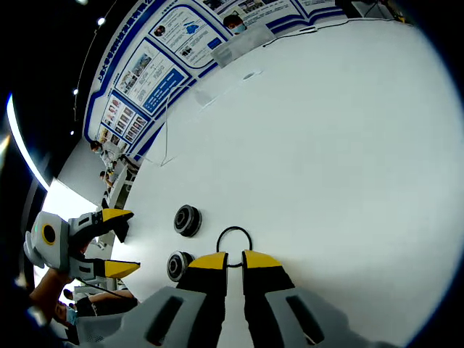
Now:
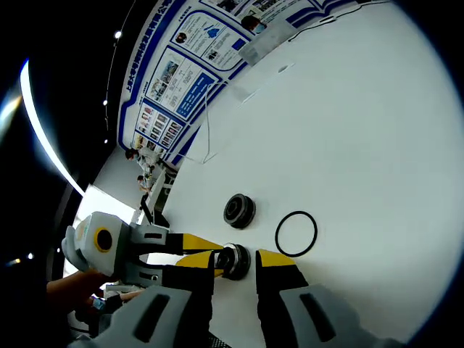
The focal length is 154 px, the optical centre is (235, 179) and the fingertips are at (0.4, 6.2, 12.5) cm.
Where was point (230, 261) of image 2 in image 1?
[178, 268]
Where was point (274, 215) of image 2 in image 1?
[216, 227]
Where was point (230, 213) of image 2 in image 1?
[178, 223]
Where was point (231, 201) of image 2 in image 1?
[180, 212]
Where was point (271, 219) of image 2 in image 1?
[213, 230]
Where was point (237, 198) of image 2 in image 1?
[185, 209]
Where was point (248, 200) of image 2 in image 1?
[194, 211]
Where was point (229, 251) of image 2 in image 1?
[177, 258]
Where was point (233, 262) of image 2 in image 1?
[181, 269]
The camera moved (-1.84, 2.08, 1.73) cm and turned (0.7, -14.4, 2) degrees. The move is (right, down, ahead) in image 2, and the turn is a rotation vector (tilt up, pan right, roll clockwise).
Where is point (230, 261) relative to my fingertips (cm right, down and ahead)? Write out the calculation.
Same point in image 1: (178, 268)
Lens distortion: too large to triangulate
Depth by eye: about 14.5 cm
Right of the camera: about -0.5 cm
Down from the camera: about 8.6 cm
Offset = (right, down, depth) - fingertips = (-0.5, 8.6, 14.5) - (0.4, 6.2, 12.5) = (-0.9, 2.4, 2.0) cm
Is that point where the fingertips would close? no
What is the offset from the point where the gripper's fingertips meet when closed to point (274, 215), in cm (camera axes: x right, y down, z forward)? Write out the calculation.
Same point in image 1: (216, 227)
Lens distortion: too large to triangulate
Depth by eye: about 16.0 cm
Right of the camera: about 4.3 cm
Down from the camera: about 3.9 cm
Offset = (right, down, depth) - fingertips = (4.3, 3.9, 16.0) - (0.4, 6.2, 12.5) = (3.9, -2.3, 3.5) cm
Is that point where the fingertips would close? no
